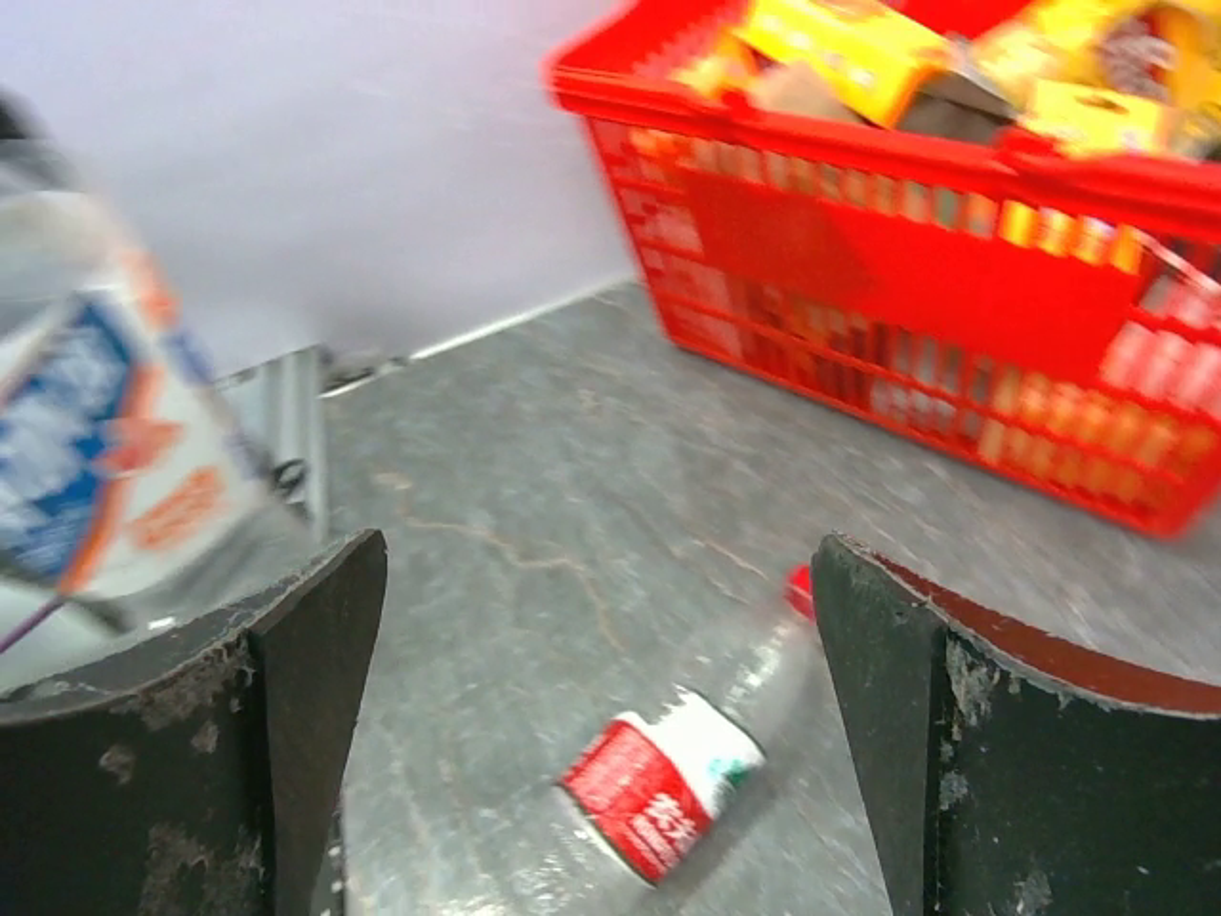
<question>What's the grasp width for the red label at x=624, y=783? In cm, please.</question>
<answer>4.4</answer>
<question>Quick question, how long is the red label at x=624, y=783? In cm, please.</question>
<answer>6.8</answer>
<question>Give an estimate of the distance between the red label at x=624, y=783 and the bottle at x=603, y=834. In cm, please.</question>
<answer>2.5</answer>
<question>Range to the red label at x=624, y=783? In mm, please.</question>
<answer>353</answer>
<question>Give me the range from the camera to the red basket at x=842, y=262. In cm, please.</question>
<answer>42.3</answer>
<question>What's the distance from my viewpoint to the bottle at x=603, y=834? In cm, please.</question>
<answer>33.9</answer>
